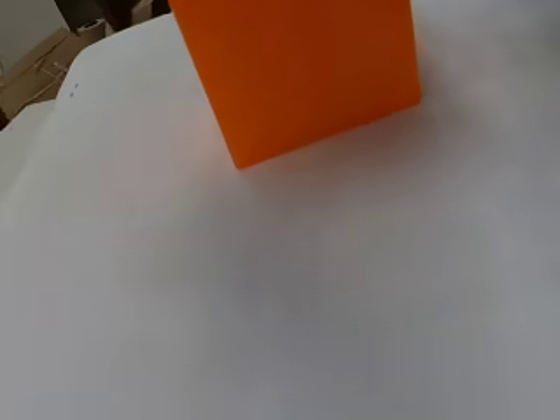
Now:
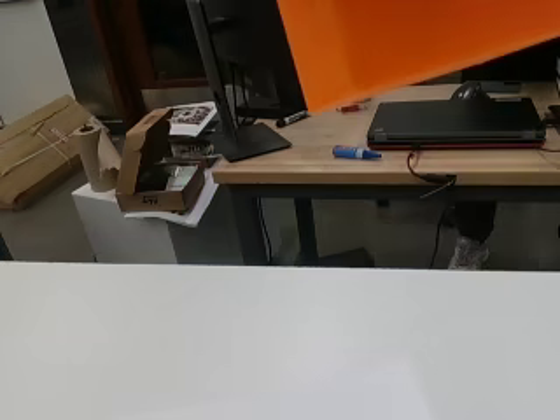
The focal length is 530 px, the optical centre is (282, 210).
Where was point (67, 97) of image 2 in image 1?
[62, 29]
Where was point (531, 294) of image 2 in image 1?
out of view
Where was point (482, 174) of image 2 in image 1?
out of view
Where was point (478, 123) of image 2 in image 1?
out of view
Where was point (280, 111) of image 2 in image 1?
out of view
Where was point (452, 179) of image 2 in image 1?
out of view
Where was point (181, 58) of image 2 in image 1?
out of view
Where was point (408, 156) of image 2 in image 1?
out of view
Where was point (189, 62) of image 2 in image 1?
out of view
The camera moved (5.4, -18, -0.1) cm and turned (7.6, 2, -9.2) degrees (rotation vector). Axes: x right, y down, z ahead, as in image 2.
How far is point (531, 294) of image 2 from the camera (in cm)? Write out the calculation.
In image 1: out of view, so can't triangulate
Depth: about 55.9 cm
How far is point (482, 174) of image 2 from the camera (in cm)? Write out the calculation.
In image 1: out of view, so can't triangulate
Depth: about 104.4 cm
